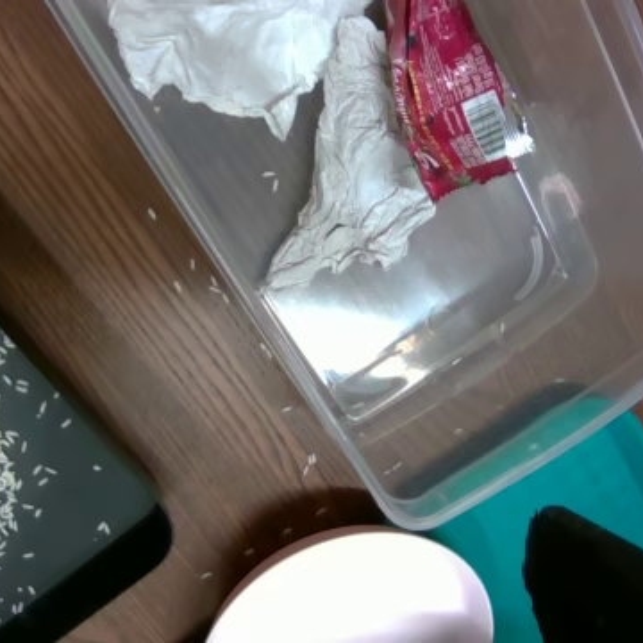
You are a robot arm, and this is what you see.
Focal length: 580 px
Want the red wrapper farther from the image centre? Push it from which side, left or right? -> left
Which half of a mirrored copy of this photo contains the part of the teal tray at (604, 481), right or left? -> left
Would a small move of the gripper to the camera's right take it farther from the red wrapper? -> no
